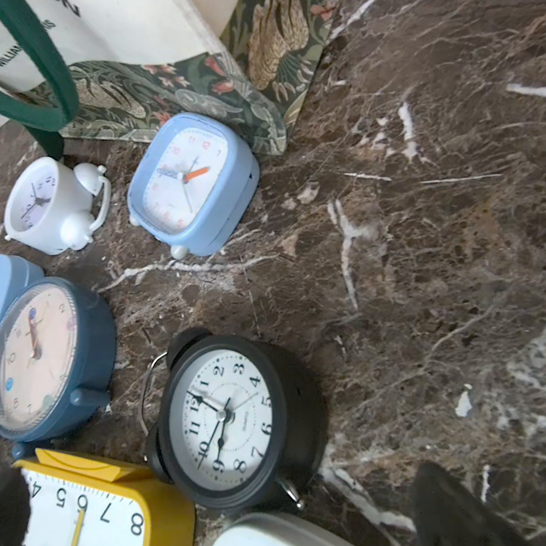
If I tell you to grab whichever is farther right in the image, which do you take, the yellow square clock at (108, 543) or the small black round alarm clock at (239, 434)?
the small black round alarm clock
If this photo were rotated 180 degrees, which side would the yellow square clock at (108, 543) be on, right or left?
right
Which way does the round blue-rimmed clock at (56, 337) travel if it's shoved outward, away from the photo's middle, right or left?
left
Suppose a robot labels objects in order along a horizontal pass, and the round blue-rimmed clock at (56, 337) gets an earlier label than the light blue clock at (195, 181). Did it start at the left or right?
left
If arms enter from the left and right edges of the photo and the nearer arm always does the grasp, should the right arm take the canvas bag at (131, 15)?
no
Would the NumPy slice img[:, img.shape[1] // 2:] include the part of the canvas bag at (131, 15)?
no
